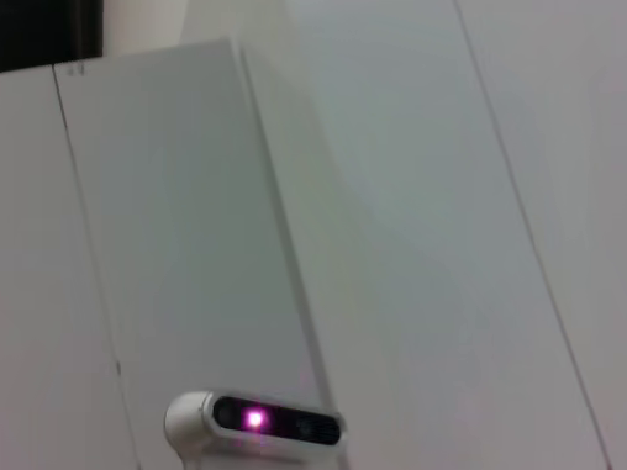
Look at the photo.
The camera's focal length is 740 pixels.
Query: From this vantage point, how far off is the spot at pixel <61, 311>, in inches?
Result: Close to 47.2 in.
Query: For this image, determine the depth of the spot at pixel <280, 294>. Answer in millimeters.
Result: About 1302 mm from the camera.
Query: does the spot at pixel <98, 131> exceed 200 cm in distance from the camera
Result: No.
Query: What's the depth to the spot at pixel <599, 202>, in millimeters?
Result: Close to 584 mm.
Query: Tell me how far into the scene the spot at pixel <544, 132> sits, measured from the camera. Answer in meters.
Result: I'd estimate 0.622 m.
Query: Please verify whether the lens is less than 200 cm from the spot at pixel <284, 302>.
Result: Yes.
